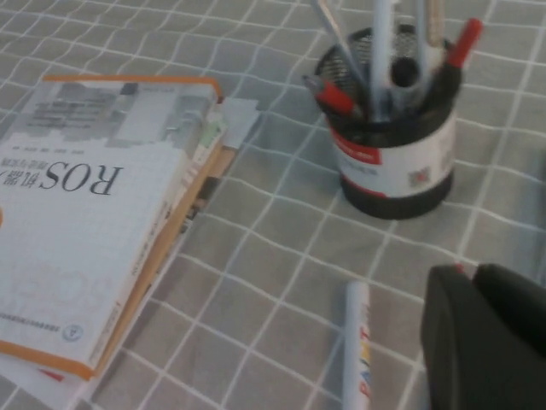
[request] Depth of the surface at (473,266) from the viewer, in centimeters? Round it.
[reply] 34 centimeters
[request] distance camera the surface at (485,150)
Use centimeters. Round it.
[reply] 39 centimeters
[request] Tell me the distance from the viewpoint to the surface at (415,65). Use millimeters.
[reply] 311 millimeters
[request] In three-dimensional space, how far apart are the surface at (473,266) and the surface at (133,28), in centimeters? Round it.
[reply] 45 centimeters
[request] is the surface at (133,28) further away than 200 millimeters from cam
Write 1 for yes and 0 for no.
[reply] 1
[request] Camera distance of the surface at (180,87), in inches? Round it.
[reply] 18 inches
